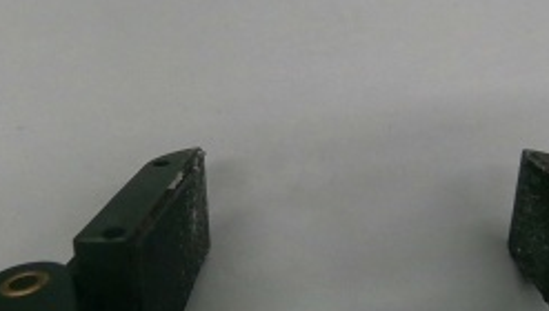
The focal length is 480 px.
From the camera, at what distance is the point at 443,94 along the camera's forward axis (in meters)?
0.129

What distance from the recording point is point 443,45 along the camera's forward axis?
5.37 inches

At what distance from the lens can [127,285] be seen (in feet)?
0.221

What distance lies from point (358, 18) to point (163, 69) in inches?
2.35

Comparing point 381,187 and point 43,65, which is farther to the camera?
point 43,65

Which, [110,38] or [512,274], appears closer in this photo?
[512,274]

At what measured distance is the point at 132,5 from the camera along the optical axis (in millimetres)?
155

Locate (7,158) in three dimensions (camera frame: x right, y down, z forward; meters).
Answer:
(-0.070, 0.001, 0.133)

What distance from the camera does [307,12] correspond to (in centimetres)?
14.7

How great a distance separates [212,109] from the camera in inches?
5.25

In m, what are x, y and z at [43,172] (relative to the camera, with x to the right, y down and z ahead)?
(-0.060, 0.004, 0.130)

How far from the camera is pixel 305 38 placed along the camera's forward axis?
0.142m

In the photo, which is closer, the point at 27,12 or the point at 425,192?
the point at 425,192

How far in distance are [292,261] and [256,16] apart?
3.01 inches

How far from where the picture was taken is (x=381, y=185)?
11.9 centimetres

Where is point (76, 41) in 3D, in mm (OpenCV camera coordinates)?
(-59, -34, 150)

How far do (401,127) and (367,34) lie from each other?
0.033 metres

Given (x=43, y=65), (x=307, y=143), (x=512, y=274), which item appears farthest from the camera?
(x=43, y=65)

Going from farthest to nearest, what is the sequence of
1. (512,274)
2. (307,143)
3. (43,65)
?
1. (43,65)
2. (307,143)
3. (512,274)

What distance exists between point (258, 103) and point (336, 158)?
0.089 feet

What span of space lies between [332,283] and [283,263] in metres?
0.012

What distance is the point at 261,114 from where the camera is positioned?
0.131 metres

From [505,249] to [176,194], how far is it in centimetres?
7.6
